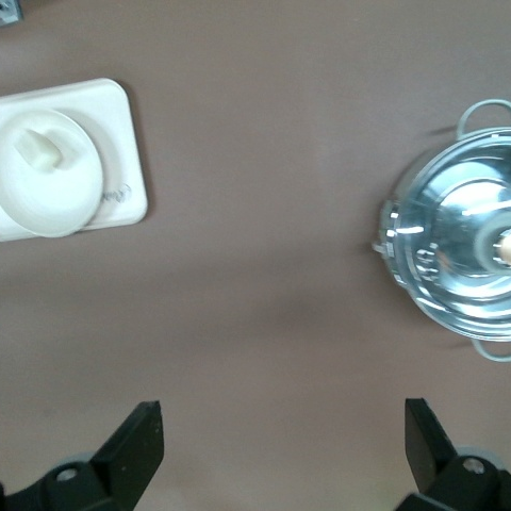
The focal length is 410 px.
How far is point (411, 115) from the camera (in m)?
0.58
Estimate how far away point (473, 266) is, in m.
0.54
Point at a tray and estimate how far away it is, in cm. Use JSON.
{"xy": [117, 118], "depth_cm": 63.1}
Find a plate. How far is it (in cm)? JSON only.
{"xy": [32, 196], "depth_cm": 67.5}
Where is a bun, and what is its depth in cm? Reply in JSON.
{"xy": [40, 148], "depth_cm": 61.3}
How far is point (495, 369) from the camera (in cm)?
62.8
